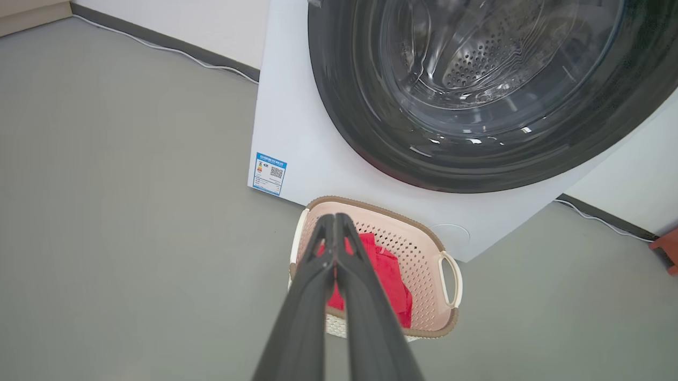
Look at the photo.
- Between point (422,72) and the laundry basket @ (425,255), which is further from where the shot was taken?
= laundry basket @ (425,255)
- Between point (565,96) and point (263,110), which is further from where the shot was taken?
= point (263,110)
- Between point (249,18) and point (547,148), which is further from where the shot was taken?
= point (249,18)
